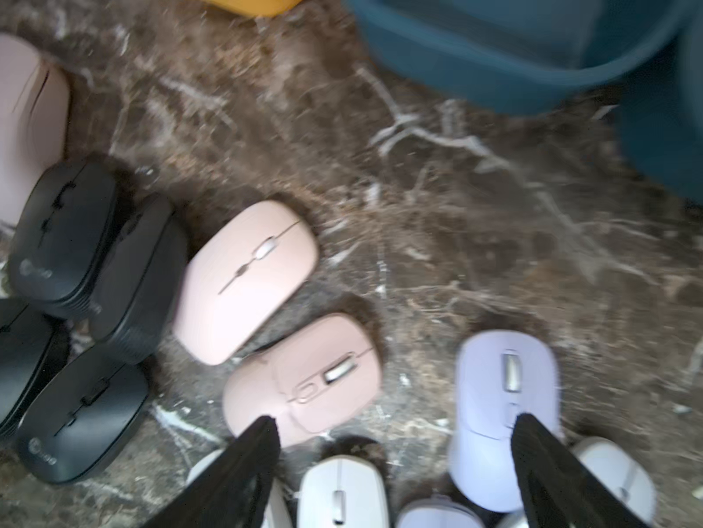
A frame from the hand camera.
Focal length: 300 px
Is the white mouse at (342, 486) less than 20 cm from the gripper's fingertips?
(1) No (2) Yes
2
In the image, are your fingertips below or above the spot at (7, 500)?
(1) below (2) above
2
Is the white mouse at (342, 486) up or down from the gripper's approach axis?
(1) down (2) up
1
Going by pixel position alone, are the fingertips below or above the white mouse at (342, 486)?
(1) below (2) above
2
